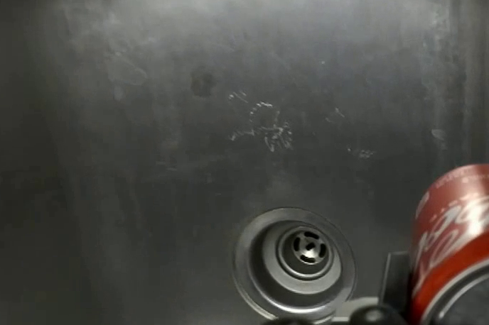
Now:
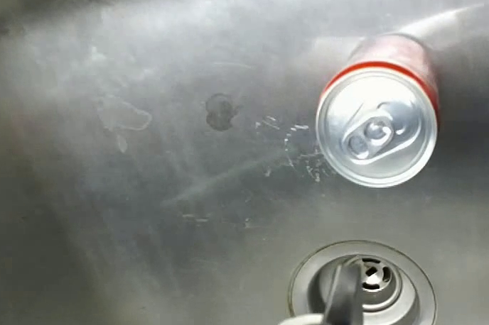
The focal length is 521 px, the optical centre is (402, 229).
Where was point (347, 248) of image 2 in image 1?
[290, 215]
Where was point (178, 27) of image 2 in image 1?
[182, 9]
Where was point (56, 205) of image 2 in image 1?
[54, 132]
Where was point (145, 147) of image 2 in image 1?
[137, 100]
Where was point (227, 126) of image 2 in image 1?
[206, 94]
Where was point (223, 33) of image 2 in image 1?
[216, 20]
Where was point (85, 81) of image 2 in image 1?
[100, 39]
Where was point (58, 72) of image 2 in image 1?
[81, 28]
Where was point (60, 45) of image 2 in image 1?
[87, 7]
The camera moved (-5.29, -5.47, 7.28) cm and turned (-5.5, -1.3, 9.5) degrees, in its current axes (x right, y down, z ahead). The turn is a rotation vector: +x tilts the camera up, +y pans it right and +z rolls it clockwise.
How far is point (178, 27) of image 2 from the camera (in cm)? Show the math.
In image 1: (182, 9)
Lens distortion: small
Corrected for the turn = (182, 9) rotated by (5.5, 1.3, -9.5) degrees = (148, -9)
Parallax in y = -9 - 27 = -36 px
Pixels from centre = -9 - 229 = -238 px
Depth = (focal length * move down - pixels from centre * move ahead) / parallax = (521 * (-5.47) - (-238) * 7.28) / (-36) = (-2849.87 - (-1732.64)) / (-36) = -1117.23 / (-36) = 31.0 cm
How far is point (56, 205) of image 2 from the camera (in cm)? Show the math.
In image 1: (54, 132)
Lens distortion: small
Corrected for the turn = (54, 132) rotated by (5.5, 1.3, -9.5) degrees = (50, 140)
Parallax in y = 140 - 205 = -65 px
Pixels from centre = 140 - 229 = -89 px
Depth = (focal length * move down - pixels from centre * move ahead) / parallax = (521 * (-5.47) - (-89) * 7.28) / (-65) = (-2849.87 - (-647.92)) / (-65) = -2201.95 / (-65) = 33.9 cm
